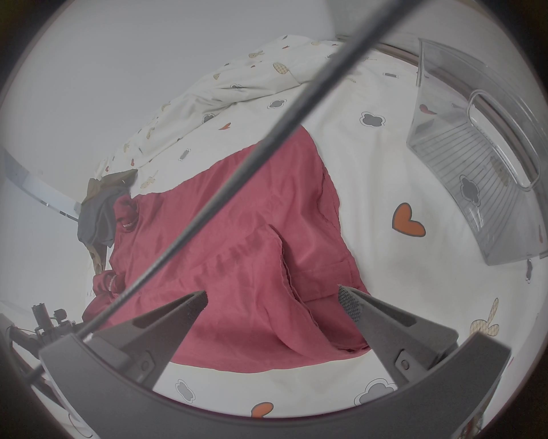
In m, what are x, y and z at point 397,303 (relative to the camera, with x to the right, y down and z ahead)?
(0.119, 0.080, 0.104)

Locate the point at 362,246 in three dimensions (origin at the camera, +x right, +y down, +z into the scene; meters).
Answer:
(0.092, 0.027, 0.136)

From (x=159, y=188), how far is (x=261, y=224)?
36.2 centimetres

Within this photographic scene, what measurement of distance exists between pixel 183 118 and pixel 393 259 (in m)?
0.634

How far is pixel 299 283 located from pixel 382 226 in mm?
106

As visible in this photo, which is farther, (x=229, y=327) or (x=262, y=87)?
(x=262, y=87)

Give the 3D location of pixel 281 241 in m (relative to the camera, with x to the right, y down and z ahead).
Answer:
(0.008, 0.023, 0.153)

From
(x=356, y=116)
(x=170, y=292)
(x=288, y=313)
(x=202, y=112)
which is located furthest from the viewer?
(x=202, y=112)

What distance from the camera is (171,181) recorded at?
0.329 metres

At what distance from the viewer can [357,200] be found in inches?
6.13

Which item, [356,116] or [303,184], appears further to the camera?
[356,116]

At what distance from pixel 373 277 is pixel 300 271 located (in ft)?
0.240

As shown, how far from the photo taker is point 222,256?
0.601ft

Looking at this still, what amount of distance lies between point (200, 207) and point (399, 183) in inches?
11.67

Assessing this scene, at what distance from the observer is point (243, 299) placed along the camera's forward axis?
149 millimetres

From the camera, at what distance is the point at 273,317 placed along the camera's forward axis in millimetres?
124

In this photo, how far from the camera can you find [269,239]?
6.52 inches

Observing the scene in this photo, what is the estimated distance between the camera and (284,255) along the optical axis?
14.9 cm

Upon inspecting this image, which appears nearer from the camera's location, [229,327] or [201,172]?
[229,327]

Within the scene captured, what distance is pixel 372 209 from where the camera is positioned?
0.479 ft

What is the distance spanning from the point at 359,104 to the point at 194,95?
0.470 meters

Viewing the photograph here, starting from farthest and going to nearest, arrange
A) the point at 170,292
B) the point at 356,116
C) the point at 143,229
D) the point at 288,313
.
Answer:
the point at 143,229 > the point at 356,116 > the point at 170,292 > the point at 288,313

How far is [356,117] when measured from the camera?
20.1cm
